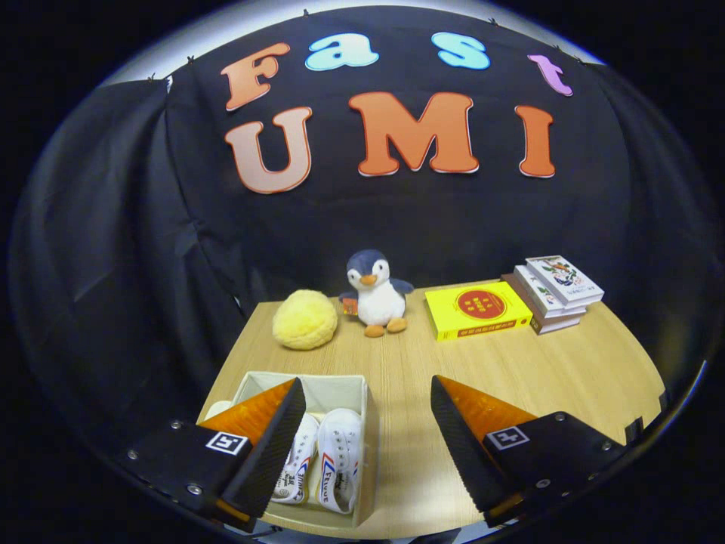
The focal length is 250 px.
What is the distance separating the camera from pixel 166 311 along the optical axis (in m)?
0.721

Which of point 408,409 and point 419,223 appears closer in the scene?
point 408,409

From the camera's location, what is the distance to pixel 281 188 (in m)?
0.731

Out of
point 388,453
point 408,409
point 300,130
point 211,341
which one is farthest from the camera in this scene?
point 211,341

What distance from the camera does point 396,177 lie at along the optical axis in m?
0.672

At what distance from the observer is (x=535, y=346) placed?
463mm

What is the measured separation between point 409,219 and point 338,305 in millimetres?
371

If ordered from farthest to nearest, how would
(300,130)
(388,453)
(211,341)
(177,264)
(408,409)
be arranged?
(211,341)
(177,264)
(300,130)
(408,409)
(388,453)

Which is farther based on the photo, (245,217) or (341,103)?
(245,217)

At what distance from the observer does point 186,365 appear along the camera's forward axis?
755 millimetres

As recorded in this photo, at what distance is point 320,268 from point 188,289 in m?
0.545

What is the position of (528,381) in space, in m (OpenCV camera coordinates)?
(0.343, 0.254, 0.379)

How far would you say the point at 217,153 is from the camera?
682 mm

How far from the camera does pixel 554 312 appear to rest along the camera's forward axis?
475 mm

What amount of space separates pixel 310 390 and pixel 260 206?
2.301 ft

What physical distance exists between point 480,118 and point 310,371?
2.951 ft

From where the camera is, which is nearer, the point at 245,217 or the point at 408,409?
the point at 408,409

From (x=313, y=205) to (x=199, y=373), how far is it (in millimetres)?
900

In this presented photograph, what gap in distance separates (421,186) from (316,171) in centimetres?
31.7

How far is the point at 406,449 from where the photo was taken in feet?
0.974

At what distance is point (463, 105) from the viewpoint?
0.515 metres

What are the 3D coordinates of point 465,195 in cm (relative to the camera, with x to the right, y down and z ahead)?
(30.9, -26.8, 67.0)

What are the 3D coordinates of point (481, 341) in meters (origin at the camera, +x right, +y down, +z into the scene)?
(0.283, 0.186, 0.521)
